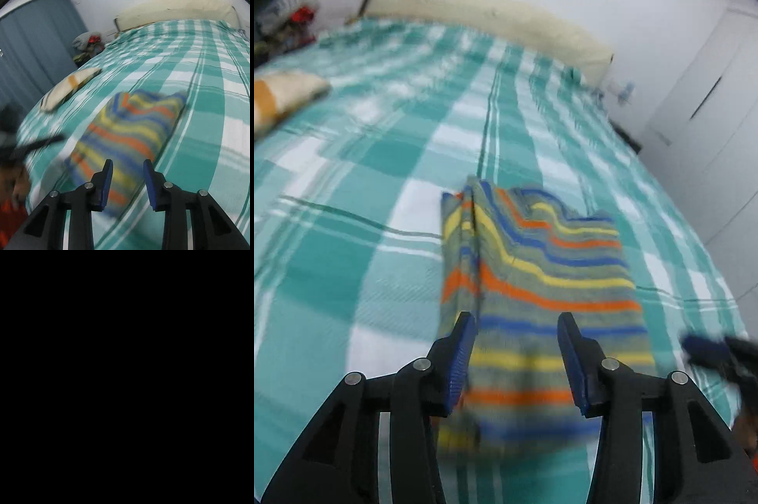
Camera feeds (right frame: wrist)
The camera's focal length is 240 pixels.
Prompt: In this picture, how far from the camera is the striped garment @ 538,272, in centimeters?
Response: 20.5

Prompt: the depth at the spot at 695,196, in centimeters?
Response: 115.8

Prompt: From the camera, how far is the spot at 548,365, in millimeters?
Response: 156

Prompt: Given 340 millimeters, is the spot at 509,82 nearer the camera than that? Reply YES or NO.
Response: NO

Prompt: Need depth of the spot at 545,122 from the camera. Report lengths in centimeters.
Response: 58.2

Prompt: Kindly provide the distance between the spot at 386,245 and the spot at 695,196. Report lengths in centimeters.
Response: 167.5

